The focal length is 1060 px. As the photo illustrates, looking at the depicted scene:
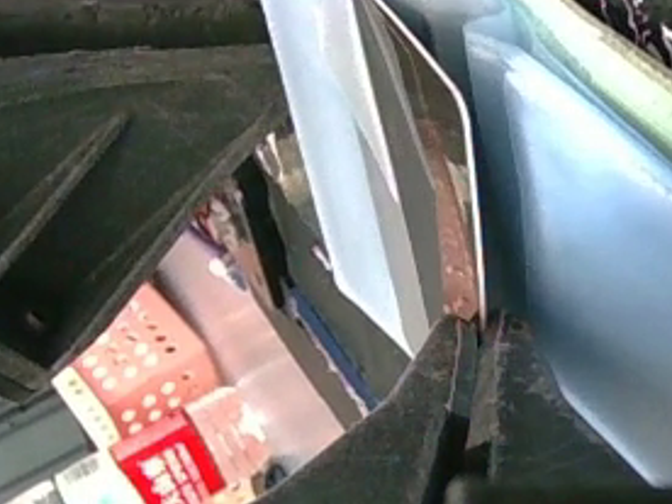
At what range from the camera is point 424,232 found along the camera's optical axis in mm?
167

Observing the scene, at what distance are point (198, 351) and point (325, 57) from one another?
618 millimetres

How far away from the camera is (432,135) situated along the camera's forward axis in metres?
0.148

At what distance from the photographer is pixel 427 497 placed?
3.23 inches

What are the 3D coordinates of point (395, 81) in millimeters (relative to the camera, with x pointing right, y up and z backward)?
(9, 25, -152)

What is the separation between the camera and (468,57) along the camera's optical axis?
134mm

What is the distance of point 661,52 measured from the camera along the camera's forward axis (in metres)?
0.111

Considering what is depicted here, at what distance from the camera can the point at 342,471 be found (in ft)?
0.295

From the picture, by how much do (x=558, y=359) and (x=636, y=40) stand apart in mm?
50

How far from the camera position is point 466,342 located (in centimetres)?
12.9

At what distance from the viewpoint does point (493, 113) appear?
134mm

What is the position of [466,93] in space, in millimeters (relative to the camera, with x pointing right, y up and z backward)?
(17, 21, -138)

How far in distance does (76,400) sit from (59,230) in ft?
1.955

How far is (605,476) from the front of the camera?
0.278 ft

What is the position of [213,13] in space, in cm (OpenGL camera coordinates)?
(-2.5, 5.1, -23.3)

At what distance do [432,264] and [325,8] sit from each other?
1.71 inches

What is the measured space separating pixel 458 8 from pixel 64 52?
117mm

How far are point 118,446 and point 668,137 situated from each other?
657mm
